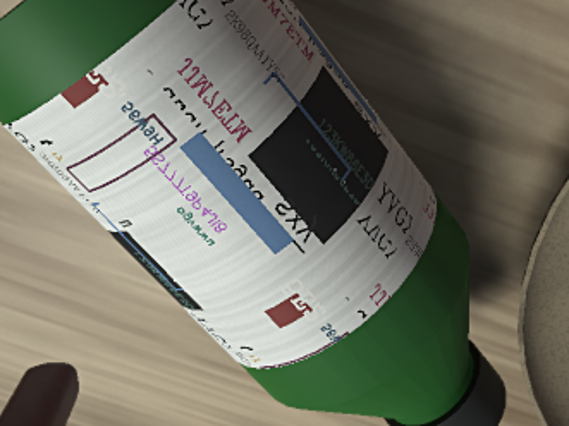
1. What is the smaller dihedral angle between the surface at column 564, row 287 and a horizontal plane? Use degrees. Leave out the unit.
21
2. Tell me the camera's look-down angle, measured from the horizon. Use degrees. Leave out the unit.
54
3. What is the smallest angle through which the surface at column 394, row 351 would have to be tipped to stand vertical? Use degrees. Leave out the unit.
64
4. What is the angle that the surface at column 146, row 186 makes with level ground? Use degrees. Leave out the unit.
3
